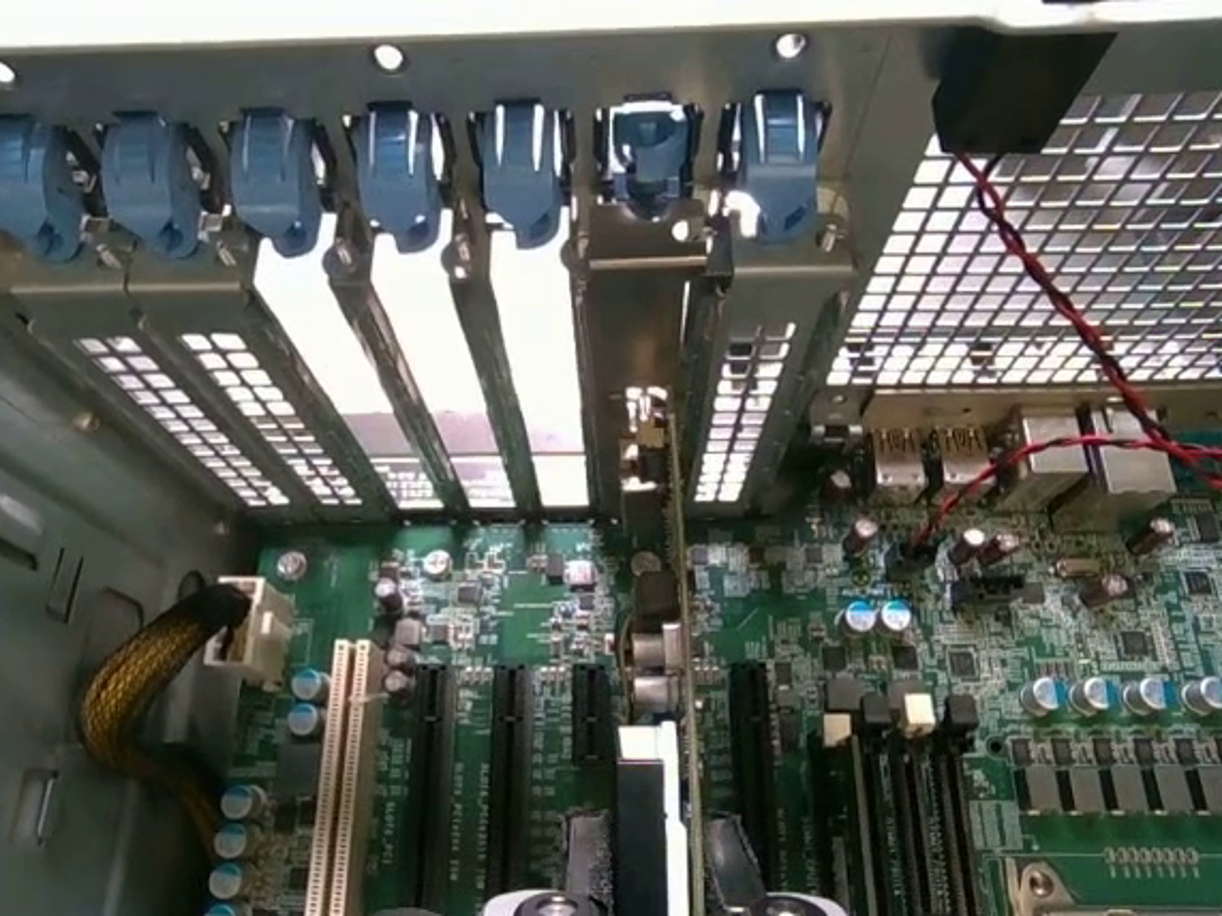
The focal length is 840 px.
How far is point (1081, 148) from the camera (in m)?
0.139
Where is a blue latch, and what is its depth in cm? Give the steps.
Position in the image: (26, 191)
Endpoints: (29, 118), (29, 251)
Size in the image = 251 - 118 = 133 px
Real size ≈ 2.1 cm
Distance from the camera = focal length × real size / size in the image = 840 × 2.1 / 133 = 13.3 cm
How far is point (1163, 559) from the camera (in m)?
0.230
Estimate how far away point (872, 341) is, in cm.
19.5
